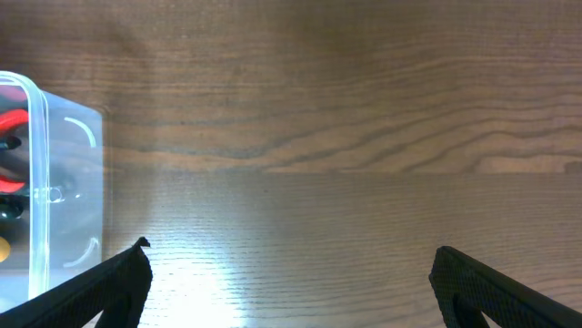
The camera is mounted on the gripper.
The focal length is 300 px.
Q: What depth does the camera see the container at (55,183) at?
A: 21.3cm.
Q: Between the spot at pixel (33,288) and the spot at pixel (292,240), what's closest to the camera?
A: The spot at pixel (33,288).
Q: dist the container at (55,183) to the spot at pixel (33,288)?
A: 7.1cm.
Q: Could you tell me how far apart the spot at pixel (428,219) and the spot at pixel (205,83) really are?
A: 26.8cm.
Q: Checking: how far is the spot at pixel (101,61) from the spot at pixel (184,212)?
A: 16.9cm.
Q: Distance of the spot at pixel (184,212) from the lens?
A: 29.5cm.
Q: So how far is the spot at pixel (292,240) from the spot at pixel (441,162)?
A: 17.5cm.
